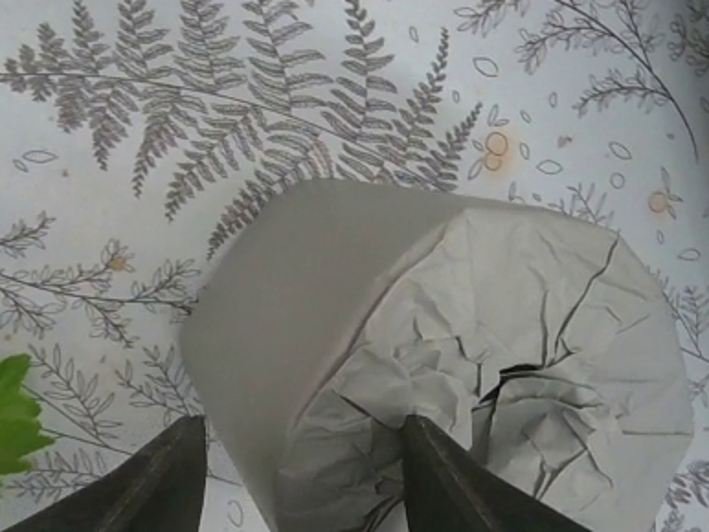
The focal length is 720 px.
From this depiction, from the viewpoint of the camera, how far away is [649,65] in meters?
0.289

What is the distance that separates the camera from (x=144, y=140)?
0.740 ft

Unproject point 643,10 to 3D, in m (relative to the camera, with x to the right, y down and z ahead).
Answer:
(0.107, -0.094, 0.284)

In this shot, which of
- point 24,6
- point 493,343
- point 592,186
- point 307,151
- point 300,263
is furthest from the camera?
point 592,186

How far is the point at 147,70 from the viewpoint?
22.3cm

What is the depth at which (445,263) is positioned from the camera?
139 millimetres

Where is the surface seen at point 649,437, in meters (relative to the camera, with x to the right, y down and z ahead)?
(0.066, 0.039, 0.163)

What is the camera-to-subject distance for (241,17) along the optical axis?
231 millimetres

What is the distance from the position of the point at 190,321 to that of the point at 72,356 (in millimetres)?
40

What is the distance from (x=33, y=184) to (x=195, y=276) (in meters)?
0.057

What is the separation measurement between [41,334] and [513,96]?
18.2cm

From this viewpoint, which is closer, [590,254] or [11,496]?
[590,254]

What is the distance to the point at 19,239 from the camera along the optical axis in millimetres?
216

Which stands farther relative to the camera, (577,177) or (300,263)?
(577,177)

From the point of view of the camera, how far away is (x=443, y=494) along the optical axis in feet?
0.332

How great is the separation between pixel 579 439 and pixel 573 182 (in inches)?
5.97

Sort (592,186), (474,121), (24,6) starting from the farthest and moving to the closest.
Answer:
(592,186) > (474,121) > (24,6)

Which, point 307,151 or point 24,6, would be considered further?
point 307,151

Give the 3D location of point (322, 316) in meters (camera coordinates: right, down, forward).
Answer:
(-0.007, 0.010, 0.145)

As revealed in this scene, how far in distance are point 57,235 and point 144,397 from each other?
0.060 meters

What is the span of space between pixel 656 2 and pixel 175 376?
22.4cm

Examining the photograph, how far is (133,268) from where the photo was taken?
0.229m

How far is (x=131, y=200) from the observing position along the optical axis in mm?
227
